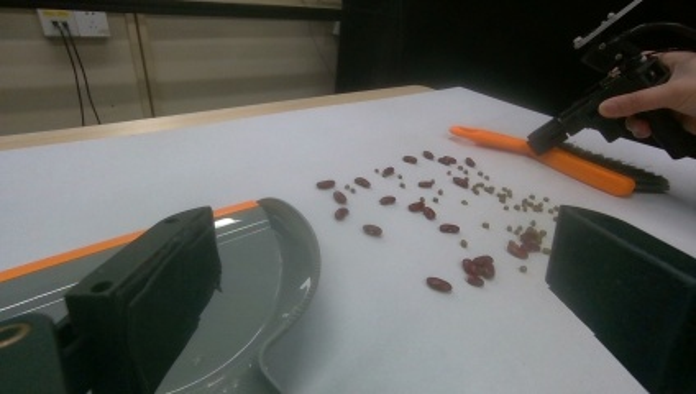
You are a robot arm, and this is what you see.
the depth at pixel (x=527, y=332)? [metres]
0.206 metres
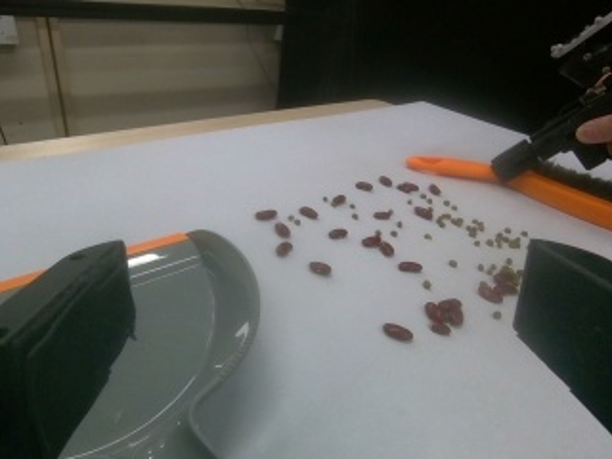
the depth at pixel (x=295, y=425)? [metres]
0.177 metres
